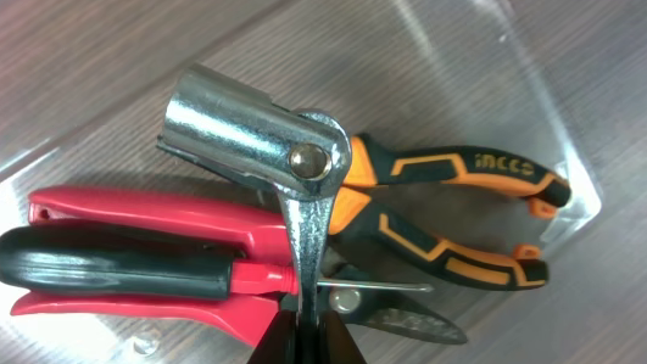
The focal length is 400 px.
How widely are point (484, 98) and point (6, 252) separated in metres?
0.187

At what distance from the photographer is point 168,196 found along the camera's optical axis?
13.5 cm

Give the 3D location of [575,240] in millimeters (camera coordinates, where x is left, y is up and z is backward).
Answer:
(-121, -28, -192)

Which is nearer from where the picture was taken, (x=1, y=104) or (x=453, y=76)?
(x=1, y=104)

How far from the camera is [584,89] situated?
0.615 feet

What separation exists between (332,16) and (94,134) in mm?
101

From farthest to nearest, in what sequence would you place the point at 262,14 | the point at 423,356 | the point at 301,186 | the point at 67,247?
the point at 423,356 > the point at 262,14 > the point at 67,247 > the point at 301,186

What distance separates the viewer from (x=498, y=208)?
0.593 ft

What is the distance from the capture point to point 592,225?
193mm

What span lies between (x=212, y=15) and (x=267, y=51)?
0.024 m

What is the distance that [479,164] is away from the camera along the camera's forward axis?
152 millimetres

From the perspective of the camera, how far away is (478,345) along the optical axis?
0.603ft

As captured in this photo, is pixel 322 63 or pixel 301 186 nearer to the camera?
pixel 301 186

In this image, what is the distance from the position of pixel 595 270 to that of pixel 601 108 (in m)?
0.079

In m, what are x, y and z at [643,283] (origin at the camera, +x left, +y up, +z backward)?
(-0.163, -0.051, -0.202)

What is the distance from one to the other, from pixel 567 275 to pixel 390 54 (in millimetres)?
136

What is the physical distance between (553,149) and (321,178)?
15.1cm

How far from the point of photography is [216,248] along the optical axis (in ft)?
0.428

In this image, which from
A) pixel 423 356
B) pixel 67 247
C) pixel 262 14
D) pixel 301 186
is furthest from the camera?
pixel 423 356

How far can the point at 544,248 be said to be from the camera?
0.188 meters

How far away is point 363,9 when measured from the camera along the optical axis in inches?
6.34

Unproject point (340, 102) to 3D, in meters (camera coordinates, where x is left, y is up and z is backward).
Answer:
(-0.007, 0.032, -0.161)
